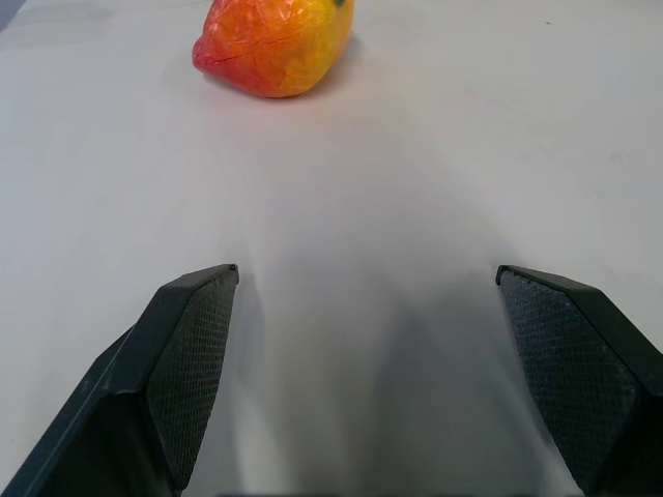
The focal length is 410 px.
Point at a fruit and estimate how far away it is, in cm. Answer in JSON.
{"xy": [276, 41], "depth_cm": 14.8}
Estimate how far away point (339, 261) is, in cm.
11.5
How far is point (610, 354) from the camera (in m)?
0.062
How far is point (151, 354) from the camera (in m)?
0.062
